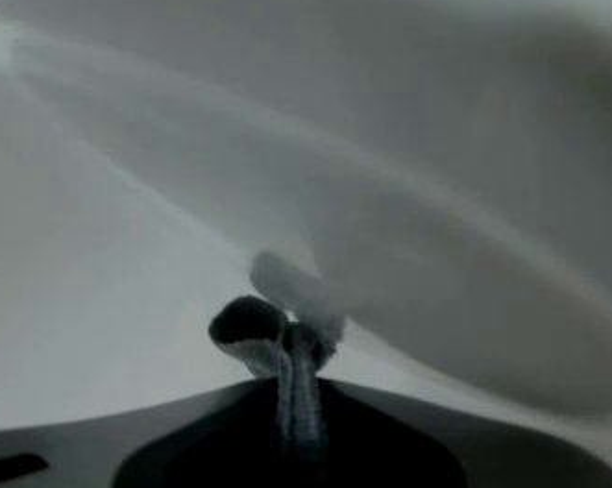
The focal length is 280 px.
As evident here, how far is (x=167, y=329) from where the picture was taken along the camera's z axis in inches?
6.58

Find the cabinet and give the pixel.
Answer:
(80,213)

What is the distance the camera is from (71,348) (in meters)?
0.157

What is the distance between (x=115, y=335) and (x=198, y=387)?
7.0 cm

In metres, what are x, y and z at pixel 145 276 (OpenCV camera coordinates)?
(-0.113, 0.023, 0.179)

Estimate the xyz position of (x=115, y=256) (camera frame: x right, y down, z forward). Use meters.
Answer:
(-0.141, 0.010, 0.183)

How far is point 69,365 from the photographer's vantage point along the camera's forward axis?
0.501 feet

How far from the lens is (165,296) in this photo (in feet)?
0.572

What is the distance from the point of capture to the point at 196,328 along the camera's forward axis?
0.549ft

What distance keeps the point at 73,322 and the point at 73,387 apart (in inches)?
1.82

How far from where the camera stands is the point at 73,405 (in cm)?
14.3

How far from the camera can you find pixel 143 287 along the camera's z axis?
0.176 meters

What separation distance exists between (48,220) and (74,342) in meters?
0.112

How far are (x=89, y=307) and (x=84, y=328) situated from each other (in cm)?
1.5

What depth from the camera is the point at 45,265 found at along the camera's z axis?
0.173m
